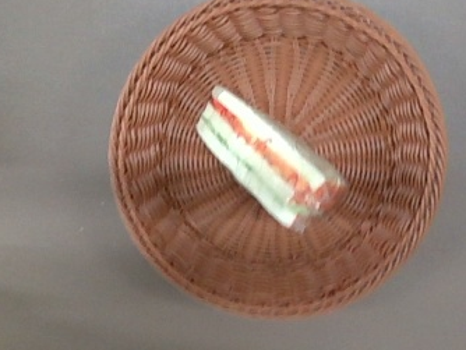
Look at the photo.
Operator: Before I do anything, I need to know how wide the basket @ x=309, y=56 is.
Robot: 290 millimetres
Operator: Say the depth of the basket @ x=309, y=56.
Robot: 486 millimetres
